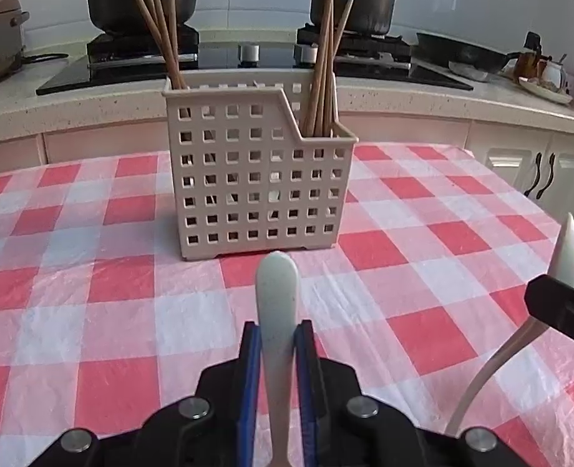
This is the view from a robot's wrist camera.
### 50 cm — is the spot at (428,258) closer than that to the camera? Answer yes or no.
yes

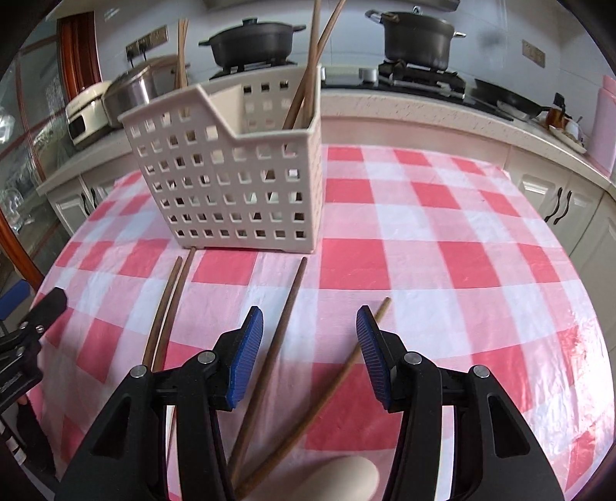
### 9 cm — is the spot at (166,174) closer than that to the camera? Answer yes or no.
no

